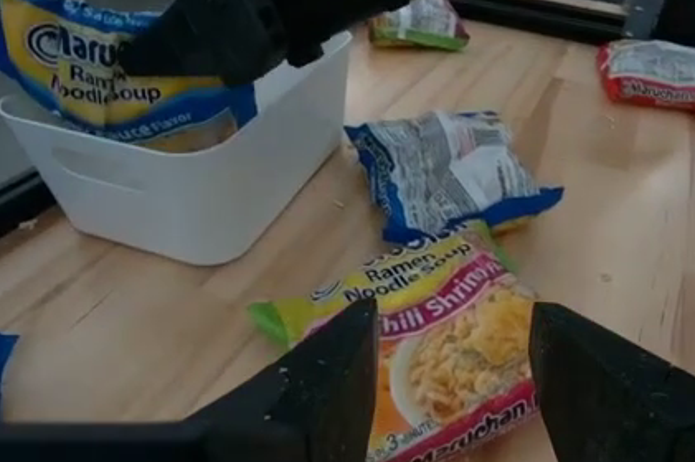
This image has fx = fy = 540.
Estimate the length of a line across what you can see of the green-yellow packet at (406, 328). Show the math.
True size ~ 10.0 cm
Edges: (365, 264), (480, 443)
Apparent size = sqrt((480 - 365)**2 + (443 - 264)**2) = 213 px
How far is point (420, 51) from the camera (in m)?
0.581
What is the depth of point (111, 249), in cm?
31.9
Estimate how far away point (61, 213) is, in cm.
34.0
